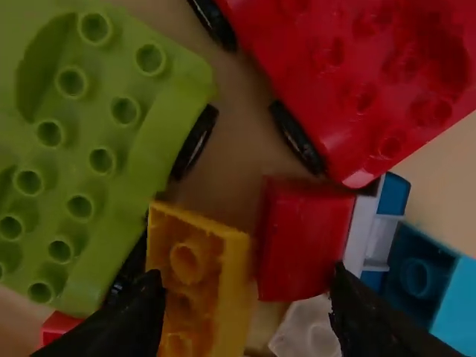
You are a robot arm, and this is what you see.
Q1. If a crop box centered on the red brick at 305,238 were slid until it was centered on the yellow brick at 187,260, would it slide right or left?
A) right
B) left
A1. B

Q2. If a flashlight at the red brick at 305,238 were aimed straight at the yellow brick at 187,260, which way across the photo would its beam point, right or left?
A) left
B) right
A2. A

